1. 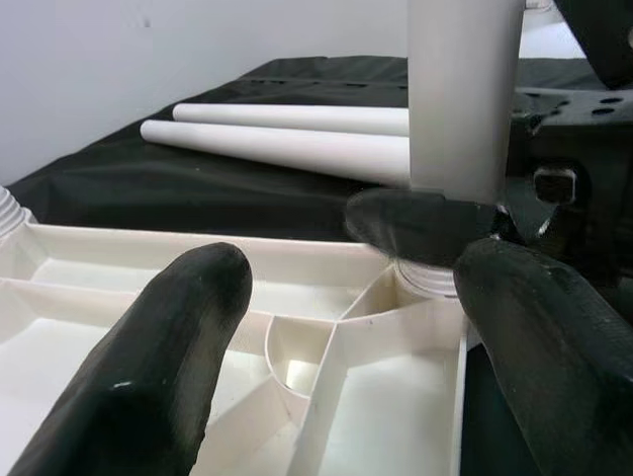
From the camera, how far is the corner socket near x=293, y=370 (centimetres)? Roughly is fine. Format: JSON {"answer_cm": 20}
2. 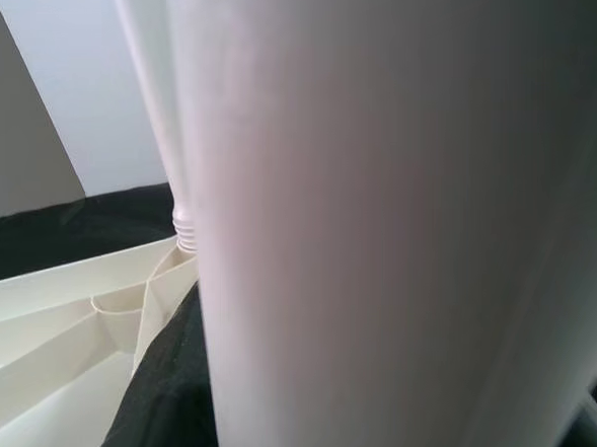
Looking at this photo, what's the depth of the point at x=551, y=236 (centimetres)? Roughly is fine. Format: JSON {"answer_cm": 5}
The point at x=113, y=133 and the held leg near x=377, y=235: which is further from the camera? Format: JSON {"answer": "point at x=113, y=133"}
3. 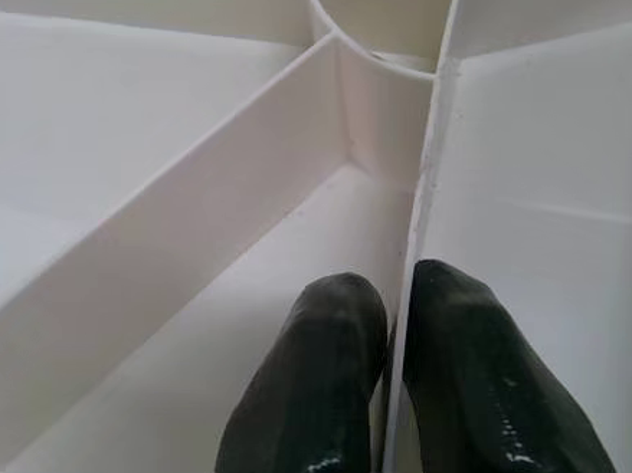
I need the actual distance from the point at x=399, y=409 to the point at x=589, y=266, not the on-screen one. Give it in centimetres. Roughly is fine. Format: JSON {"answer_cm": 7}
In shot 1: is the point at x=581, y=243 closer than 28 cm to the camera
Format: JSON {"answer": true}
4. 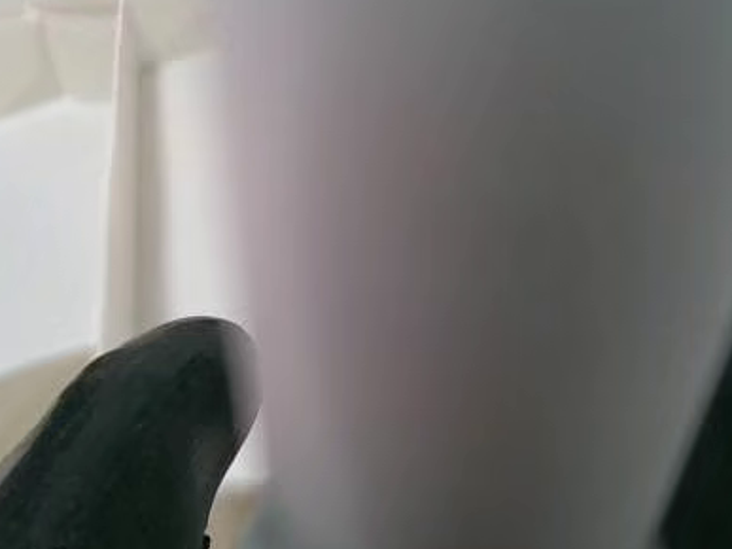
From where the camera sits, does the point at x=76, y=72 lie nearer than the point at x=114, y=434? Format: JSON {"answer": false}
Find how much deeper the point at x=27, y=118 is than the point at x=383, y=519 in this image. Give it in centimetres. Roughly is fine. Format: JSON {"answer_cm": 22}
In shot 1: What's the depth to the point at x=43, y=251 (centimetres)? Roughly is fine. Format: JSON {"answer_cm": 29}
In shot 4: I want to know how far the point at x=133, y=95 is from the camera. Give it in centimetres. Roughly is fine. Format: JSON {"answer_cm": 28}
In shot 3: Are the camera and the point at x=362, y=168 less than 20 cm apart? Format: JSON {"answer": true}
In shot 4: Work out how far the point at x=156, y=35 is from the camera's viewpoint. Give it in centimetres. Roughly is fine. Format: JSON {"answer_cm": 30}
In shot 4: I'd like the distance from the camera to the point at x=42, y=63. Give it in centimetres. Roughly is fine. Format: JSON {"answer_cm": 30}
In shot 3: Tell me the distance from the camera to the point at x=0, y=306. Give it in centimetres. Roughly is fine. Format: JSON {"answer_cm": 12}
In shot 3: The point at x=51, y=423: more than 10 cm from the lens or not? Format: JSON {"answer": true}
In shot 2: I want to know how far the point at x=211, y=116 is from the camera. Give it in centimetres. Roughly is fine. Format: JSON {"answer_cm": 7}
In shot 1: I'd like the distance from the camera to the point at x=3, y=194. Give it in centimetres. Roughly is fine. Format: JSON {"answer_cm": 27}
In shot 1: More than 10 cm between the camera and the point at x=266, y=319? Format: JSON {"answer": true}
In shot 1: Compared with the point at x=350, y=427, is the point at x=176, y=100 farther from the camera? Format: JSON {"answer": true}
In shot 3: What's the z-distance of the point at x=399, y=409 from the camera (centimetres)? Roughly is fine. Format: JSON {"answer_cm": 9}
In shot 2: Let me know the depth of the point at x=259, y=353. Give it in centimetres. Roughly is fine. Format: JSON {"answer_cm": 6}
